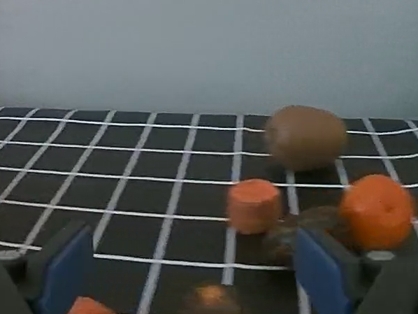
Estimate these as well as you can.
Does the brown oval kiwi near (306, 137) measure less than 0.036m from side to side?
No
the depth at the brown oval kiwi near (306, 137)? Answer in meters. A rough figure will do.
0.35
